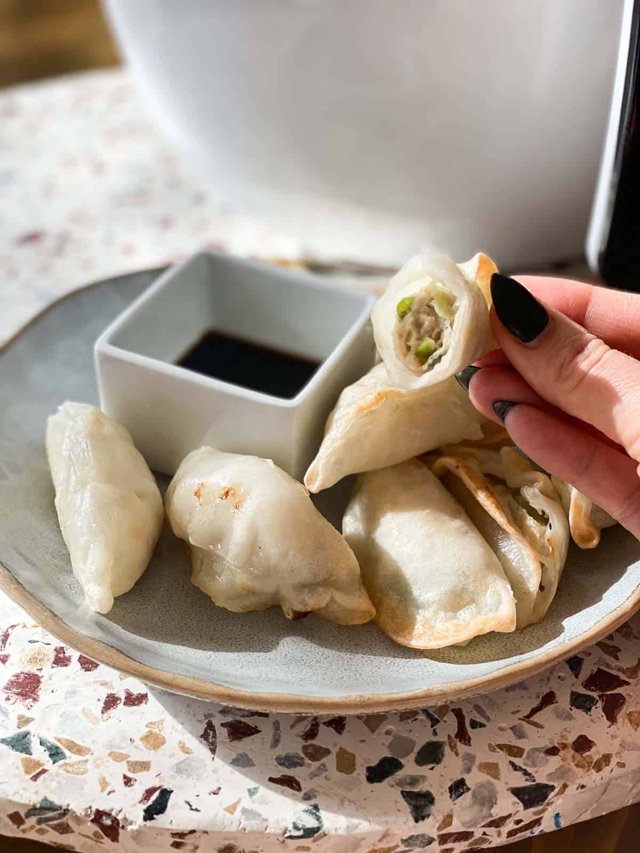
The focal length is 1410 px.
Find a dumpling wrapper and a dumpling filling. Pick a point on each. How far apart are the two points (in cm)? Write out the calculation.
Dumpling wrapper: at (102, 501), depth ≈ 42.2 cm
Dumpling filling: at (424, 327), depth ≈ 40.2 cm
Offset in the image plane ≈ 10.8 cm
Depth offset = 42.2 − 40.2 = 2.0 cm
Straight-line distance = √(offset in the image plane² + depth offset²) = √(10.8² + 2.0²) = 11.0 cm
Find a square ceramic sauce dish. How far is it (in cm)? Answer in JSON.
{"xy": [233, 360], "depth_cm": 50.9}
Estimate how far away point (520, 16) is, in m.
0.493
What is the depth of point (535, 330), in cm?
39.1
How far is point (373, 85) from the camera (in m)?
0.514
